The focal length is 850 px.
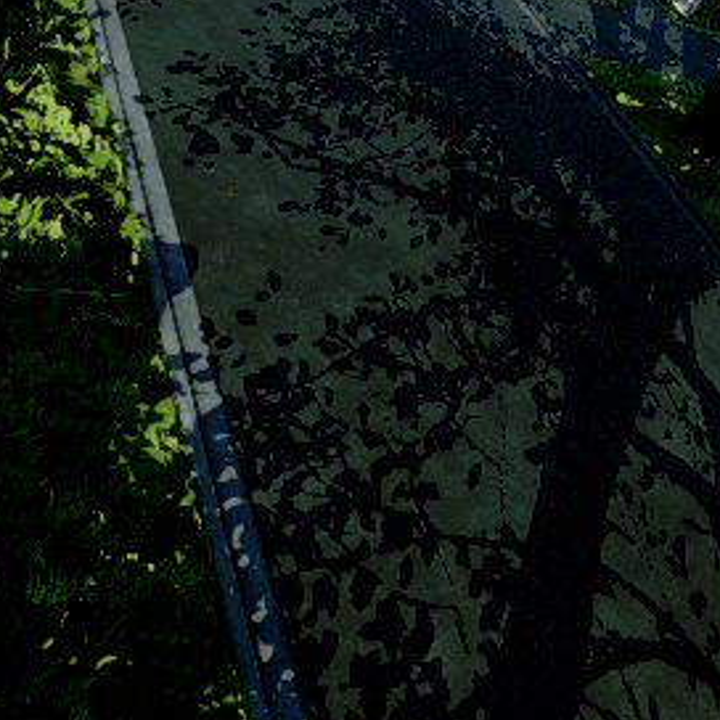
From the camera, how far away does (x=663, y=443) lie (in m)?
6.92

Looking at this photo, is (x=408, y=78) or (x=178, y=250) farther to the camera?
(x=408, y=78)

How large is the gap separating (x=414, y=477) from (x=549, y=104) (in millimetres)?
7154

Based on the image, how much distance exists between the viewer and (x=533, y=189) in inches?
364

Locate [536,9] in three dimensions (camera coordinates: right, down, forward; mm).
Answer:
(2889, -5680, 13538)

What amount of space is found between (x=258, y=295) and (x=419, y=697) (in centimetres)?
315

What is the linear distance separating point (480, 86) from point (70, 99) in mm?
5306

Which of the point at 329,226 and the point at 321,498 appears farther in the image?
the point at 329,226

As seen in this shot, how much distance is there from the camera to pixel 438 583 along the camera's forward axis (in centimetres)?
517

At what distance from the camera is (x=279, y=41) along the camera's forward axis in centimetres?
942

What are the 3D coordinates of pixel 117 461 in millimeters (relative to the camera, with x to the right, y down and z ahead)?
(-1359, 584, 5017)

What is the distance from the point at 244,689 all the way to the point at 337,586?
847mm

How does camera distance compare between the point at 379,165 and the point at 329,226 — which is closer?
the point at 329,226

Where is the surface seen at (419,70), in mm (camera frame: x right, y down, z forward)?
(757, -3504, 10254)

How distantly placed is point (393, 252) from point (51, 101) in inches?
116

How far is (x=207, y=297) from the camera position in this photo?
6256 millimetres

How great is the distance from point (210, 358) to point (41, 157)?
2.16 meters

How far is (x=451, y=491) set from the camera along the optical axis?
5.74 meters

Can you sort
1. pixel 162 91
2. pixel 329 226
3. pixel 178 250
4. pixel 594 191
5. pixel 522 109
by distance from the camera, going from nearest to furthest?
pixel 178 250
pixel 329 226
pixel 162 91
pixel 594 191
pixel 522 109

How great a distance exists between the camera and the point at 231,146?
7.66 metres

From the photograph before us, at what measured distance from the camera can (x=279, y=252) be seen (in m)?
6.87

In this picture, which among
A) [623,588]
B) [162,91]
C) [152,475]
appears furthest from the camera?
[162,91]

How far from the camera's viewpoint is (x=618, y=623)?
543 centimetres
